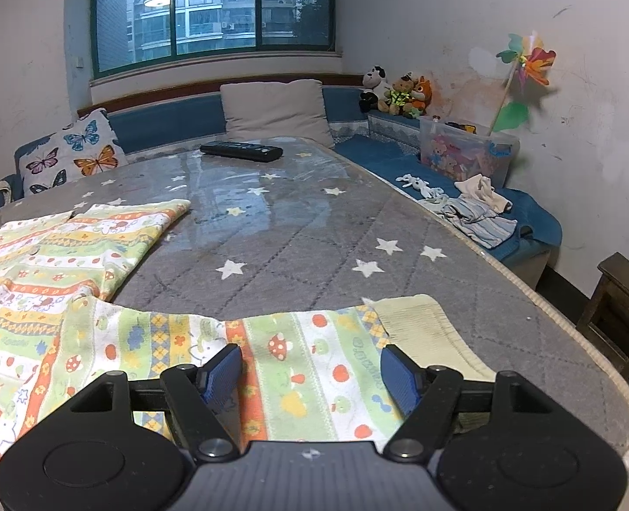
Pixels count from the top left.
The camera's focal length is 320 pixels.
How far is the black remote control at (241,150) from where the picture was taken? Use a full sentence.
The black remote control at (241,150) appears at a camera distance of 48.9 cm.

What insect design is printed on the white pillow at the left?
Colourful butterflies

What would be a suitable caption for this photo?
A gripper reaches over a bed in a lived-in bedroom.

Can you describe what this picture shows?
A robot gripper faces a bed with a grey quilted cover, a colourful patterned blanket and a remote control, with a cushioned blue ledge, soft toys and a clear plastic tub near the window and wall.

